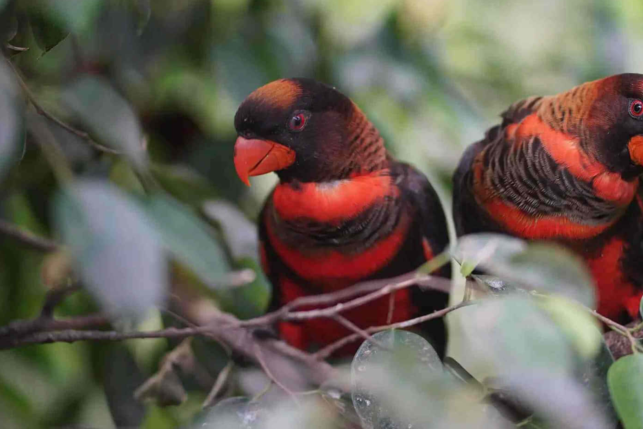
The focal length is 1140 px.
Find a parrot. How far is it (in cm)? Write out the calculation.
Pixel: (338, 212)
Opposite edges: (274, 81), (439, 353)
Size in the image = sqrt((439 - 274)^2 + (353 - 81)^2) = 318 px
Physical size: about 17.5 cm
Depth = focal length * physical size / size in the image = 1140 * 17.5 / 318 = 62.7 cm
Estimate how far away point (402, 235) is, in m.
0.64
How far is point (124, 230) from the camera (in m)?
0.42
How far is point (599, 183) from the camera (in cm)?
59.7
